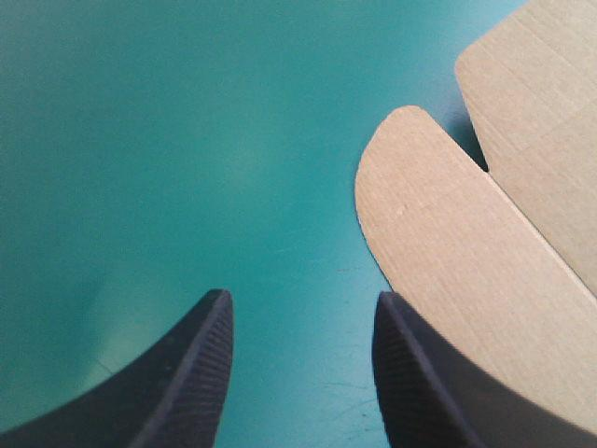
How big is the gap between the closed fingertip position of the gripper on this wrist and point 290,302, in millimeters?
216

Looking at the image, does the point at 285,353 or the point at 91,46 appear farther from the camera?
the point at 91,46

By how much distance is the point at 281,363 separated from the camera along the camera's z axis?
0.31 meters

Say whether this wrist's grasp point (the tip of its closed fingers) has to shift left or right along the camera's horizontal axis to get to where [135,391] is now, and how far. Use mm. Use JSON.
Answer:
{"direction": "left", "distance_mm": 27}

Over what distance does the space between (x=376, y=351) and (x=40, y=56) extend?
1.707 ft

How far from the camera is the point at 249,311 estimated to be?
33.7 cm

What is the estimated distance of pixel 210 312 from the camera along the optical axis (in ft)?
0.34

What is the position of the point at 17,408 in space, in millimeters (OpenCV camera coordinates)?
(-201, 148, 333)

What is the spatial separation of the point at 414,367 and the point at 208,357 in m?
0.04

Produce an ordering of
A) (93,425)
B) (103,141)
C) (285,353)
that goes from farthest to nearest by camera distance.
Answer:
(103,141) > (285,353) > (93,425)

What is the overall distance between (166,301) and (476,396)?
31.1 cm

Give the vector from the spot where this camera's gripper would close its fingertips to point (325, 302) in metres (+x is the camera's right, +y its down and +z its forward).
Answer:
(0.018, 0.040, 0.206)

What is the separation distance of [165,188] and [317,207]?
0.448 ft

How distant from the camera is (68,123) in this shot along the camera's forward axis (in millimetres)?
449

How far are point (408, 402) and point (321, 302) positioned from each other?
241 millimetres

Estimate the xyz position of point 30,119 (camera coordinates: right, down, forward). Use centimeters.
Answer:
(-26.4, -8.2, 46.0)

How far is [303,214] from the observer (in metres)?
0.37

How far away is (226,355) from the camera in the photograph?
0.369 feet

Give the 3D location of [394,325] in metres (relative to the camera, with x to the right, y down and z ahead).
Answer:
(0.021, 0.026, 0.099)

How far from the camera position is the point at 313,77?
1.413 feet

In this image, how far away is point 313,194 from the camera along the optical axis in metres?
0.37

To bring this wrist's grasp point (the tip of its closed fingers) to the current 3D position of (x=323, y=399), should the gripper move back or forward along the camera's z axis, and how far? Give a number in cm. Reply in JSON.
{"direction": "forward", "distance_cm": 17.6}

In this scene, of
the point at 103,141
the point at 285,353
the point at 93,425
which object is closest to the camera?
the point at 93,425

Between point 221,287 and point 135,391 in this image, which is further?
point 221,287

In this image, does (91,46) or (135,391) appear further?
(91,46)

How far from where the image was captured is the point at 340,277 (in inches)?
13.22

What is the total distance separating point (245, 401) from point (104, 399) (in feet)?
0.84
